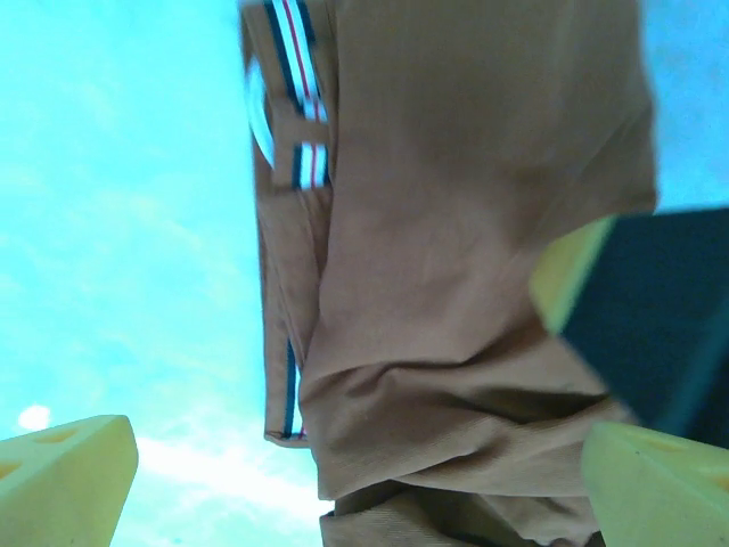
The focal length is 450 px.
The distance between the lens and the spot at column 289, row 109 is 23.1 cm.
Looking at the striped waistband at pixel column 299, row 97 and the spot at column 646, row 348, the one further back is the striped waistband at pixel column 299, row 97.
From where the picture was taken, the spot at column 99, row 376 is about 23.1 cm away.
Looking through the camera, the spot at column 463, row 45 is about 24.6 cm away.
